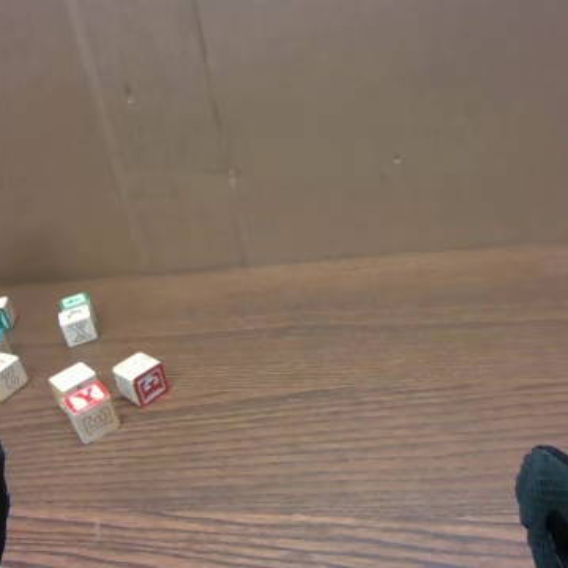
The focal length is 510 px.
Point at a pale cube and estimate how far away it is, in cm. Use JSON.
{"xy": [141, 379], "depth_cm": 41.3}
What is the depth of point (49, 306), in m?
0.64
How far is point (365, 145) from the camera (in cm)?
56.7
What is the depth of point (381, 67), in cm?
52.9
